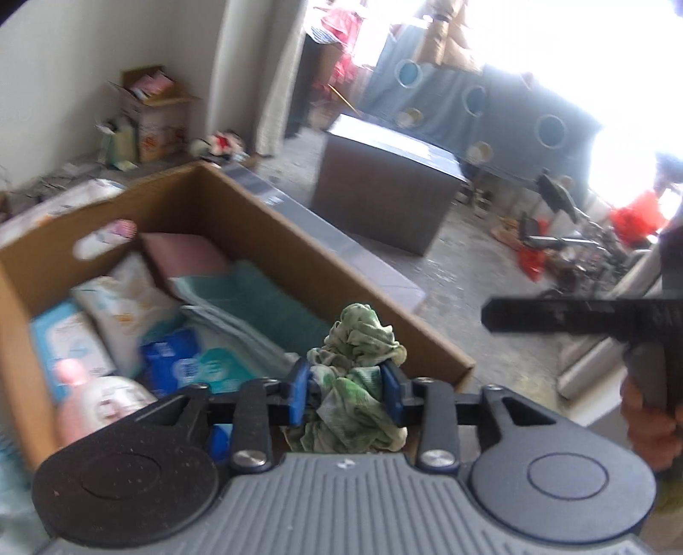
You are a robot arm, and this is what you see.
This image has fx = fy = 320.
is the point at 537,269 closer than 73 cm to the camera
[A] No
[B] Yes
-> A
In terms of distance from the camera, by what margin does the point at 507,160 exceed the point at 226,266?
[A] 140.0 cm
[B] 252.9 cm
-> A
How far are the point at 310,413 and the point at 133,420 from each other?
[A] 2.9 cm
[B] 4.8 cm
[C] 8.0 cm
[D] 1.7 cm
-> C
What is the Euclidean distance between the point at 440,403 and the point at 156,357?
[A] 13.0 cm
[B] 24.2 cm
[C] 44.8 cm
[D] 7.0 cm
-> B
